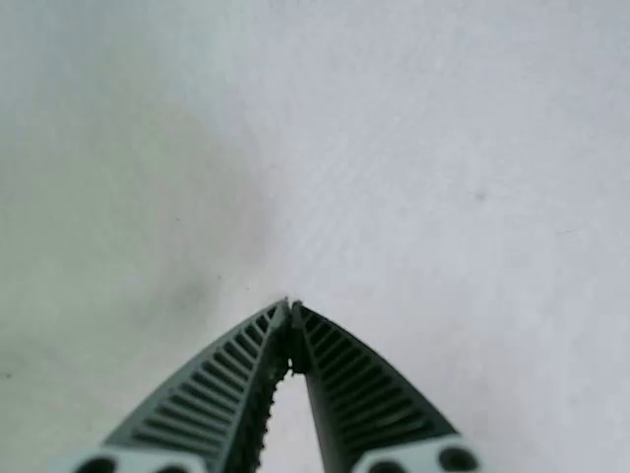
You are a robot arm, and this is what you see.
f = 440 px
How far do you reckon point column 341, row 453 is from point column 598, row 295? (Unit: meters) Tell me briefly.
The straight-line distance between point column 341, row 453 and point column 598, row 295 is 0.141 m.
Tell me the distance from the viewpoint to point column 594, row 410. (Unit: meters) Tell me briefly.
The depth of point column 594, row 410 is 0.168 m.
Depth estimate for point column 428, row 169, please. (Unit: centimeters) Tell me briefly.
From the lens, point column 428, row 169 is about 15.9 cm away.
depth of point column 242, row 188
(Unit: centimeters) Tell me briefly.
Point column 242, row 188 appears at a camera distance of 14.4 cm.
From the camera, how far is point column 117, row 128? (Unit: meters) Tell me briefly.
Point column 117, row 128 has a depth from the camera of 0.136 m.
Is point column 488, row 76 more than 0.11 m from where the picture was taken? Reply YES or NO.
YES
